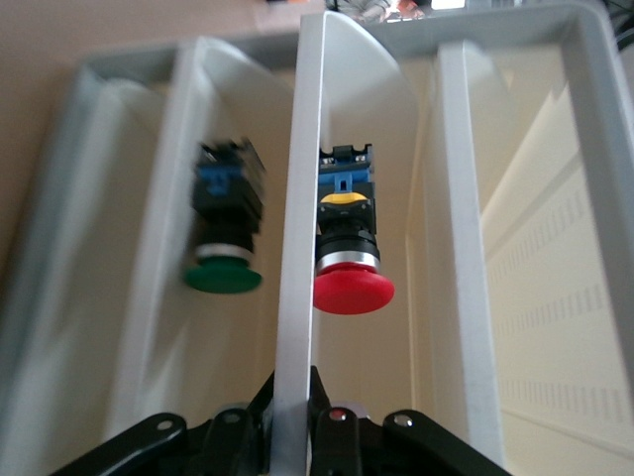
Distance of the red-capped button located at (353, 272) from the lens? 0.155 meters, roughly.
what is distance of the green-capped button located at (224, 247) to the camera Roughly 0.183 meters from the viewpoint.
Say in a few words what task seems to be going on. gripping a bin divider
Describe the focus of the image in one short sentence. The image is somewhat soft and blurry, especially toward the edges.
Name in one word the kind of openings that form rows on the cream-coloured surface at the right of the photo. slots
